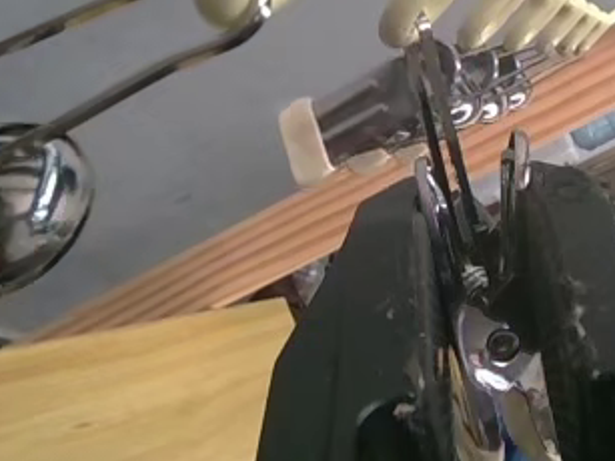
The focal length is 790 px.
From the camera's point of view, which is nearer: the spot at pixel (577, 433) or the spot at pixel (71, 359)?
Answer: the spot at pixel (577, 433)
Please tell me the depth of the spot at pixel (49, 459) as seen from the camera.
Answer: about 37.0 cm
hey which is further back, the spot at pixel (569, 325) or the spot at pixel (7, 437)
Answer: the spot at pixel (7, 437)
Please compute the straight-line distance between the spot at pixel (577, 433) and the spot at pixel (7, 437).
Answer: about 33.2 cm
